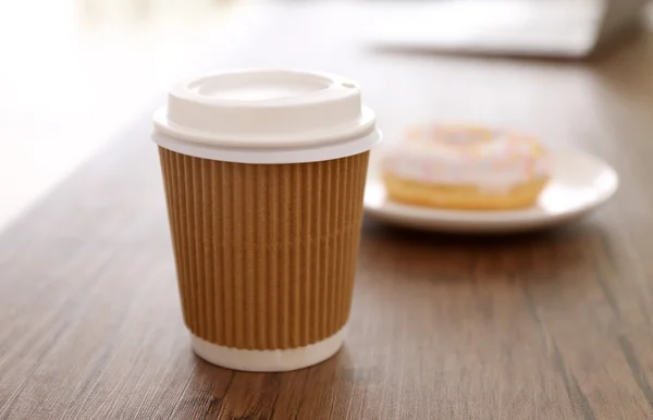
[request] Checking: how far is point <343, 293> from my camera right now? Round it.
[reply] The picture puts point <343, 293> at a depth of 53 centimeters.
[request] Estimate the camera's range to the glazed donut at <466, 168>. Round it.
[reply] Along the camera's viewing axis, the glazed donut at <466, 168> is 66 centimeters out.
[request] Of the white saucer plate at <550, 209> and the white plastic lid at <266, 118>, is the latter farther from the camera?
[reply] No
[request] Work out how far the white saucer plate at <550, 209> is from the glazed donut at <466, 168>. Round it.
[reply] The vector from the white saucer plate at <550, 209> to the glazed donut at <466, 168> has a length of 5 centimeters.
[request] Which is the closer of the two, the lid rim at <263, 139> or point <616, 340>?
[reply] The nearer to the camera, of the lid rim at <263, 139> and point <616, 340>, is the lid rim at <263, 139>.
